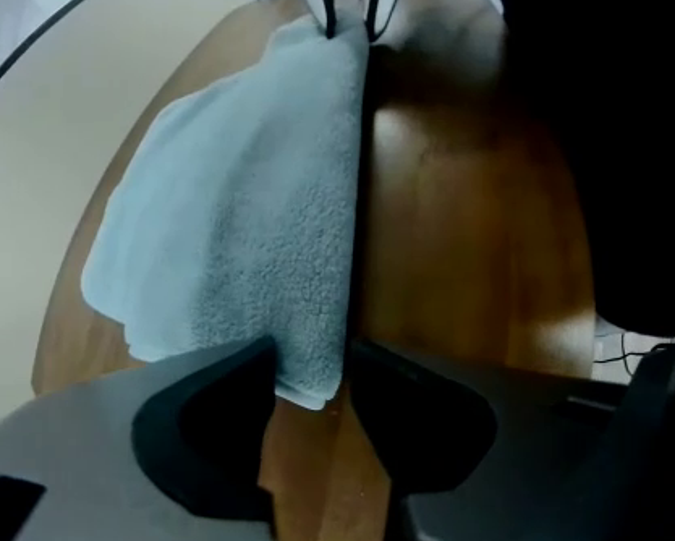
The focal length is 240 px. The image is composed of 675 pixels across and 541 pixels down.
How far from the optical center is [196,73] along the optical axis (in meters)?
0.298

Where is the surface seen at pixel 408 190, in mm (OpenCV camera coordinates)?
(41, -44, 133)

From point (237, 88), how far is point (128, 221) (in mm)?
173

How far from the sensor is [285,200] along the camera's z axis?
0.394 feet

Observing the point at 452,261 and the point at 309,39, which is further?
the point at 309,39

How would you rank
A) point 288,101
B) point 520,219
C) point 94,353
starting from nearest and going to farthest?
1. point 520,219
2. point 288,101
3. point 94,353

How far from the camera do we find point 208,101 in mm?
189

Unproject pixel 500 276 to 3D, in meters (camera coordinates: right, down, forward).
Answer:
(0.077, 0.005, 0.108)

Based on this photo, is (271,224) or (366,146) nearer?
(271,224)

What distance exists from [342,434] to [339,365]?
1.40 inches

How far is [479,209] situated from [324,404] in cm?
12.5

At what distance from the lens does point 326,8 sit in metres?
0.142

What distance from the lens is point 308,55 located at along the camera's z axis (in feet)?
0.576

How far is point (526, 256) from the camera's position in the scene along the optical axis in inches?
4.17

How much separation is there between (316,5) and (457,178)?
201 millimetres

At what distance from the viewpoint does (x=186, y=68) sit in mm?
329

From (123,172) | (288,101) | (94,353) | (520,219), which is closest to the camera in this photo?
(520,219)

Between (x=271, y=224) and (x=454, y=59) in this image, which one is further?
(x=454, y=59)

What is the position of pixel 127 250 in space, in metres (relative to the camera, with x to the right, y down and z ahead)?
(-0.182, -0.010, 0.169)

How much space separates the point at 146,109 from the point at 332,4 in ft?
1.405

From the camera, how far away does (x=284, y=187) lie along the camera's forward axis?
0.400 ft

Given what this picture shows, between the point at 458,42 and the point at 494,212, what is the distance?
171 mm

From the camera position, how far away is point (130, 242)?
6.59 inches
